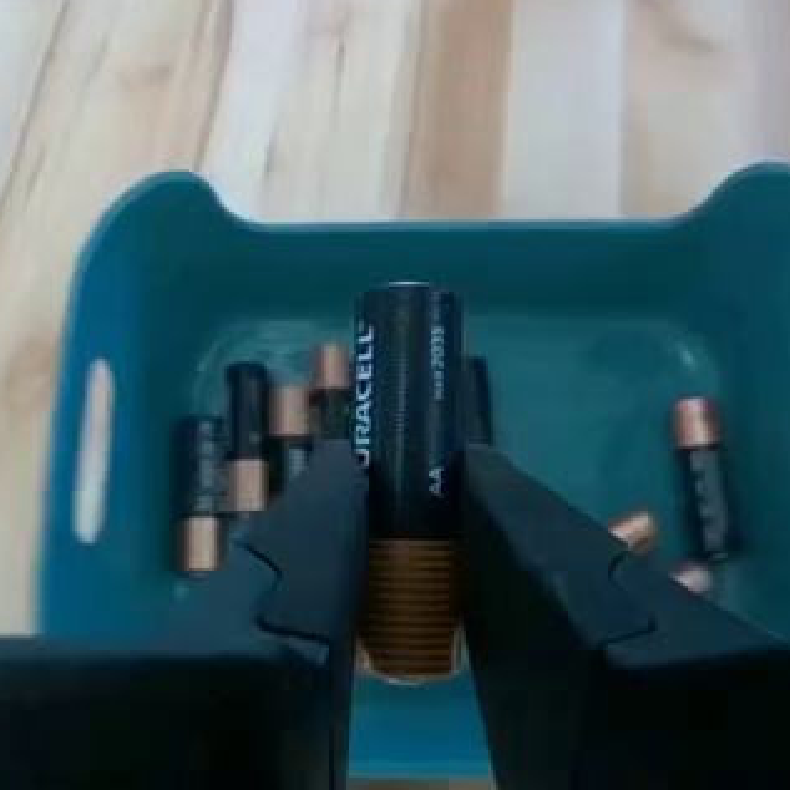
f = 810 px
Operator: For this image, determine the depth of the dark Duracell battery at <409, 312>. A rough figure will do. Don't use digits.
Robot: ninety-nine millimetres
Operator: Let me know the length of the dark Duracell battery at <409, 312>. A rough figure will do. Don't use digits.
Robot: forty-six millimetres
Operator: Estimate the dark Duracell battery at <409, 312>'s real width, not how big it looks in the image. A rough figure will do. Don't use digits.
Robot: ten millimetres
